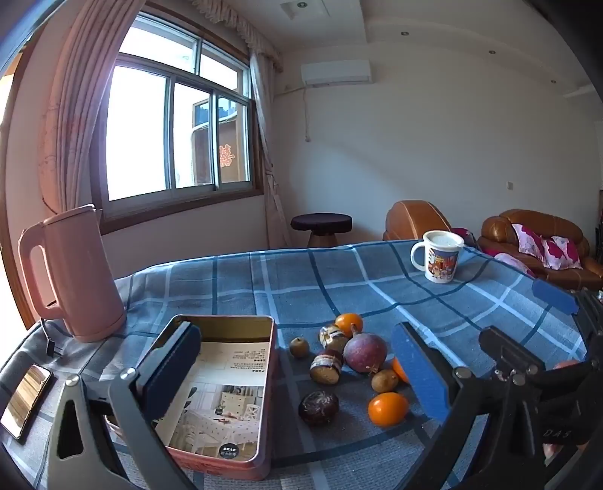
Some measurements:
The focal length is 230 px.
> What's the camera depth reading for the tin box at (264, 414)? A rough figure will do.
around 150 mm
> Depth reading at point (373, 71)? A rough figure will do.
around 1836 mm
> how far away is the lidded mug at (439, 256) from the dark stool at (321, 224)
A rough figure will do.
around 1691 mm
> What's the camera's distance to point (177, 254)? A rough figure will do.
around 1347 mm
> Which of the two, the checked cloth at (339, 279) or the dark stool at (321, 224), is further from the camera?
the dark stool
> Is point (313, 386) farther from the camera than point (147, 167), or is it the other way around?
point (147, 167)
> How far from the checked cloth at (339, 279) is the tin box at (264, 414)? A rough figure will do.
around 339 mm
> So which is further, the lidded mug at (439, 256) or point (200, 319)?
the lidded mug at (439, 256)
